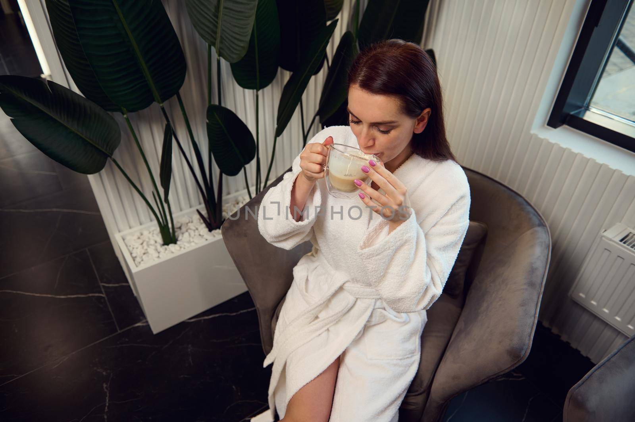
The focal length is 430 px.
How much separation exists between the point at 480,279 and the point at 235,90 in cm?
118

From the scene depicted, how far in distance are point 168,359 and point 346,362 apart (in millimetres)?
909

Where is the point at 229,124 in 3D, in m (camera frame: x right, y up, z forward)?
(-0.30, 0.29, 1.45)

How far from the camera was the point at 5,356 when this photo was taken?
1725mm

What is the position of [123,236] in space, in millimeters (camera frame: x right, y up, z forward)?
(-829, -110, 1814)

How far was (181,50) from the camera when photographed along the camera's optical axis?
1335 mm

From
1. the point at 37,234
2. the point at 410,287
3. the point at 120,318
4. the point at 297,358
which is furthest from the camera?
the point at 37,234

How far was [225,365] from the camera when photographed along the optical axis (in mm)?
1736

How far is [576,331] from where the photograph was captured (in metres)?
1.70

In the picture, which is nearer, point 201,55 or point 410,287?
point 410,287

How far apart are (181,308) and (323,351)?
0.91m

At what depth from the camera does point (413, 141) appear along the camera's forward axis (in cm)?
117

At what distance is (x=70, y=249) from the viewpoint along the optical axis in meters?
2.24

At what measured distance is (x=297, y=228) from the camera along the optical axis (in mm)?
1148

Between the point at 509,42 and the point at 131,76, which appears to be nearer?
the point at 131,76

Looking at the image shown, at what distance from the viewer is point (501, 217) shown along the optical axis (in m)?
1.40

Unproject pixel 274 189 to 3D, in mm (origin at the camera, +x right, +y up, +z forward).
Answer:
(-120, 59, 1194)

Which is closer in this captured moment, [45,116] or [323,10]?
[45,116]

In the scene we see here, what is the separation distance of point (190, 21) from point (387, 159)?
0.88 meters

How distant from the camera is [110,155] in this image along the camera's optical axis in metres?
1.43

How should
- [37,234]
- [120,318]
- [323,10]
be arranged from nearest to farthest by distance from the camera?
[323,10] < [120,318] < [37,234]

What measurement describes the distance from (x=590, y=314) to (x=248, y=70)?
61.8 inches

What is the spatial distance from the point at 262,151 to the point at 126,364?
42.3 inches
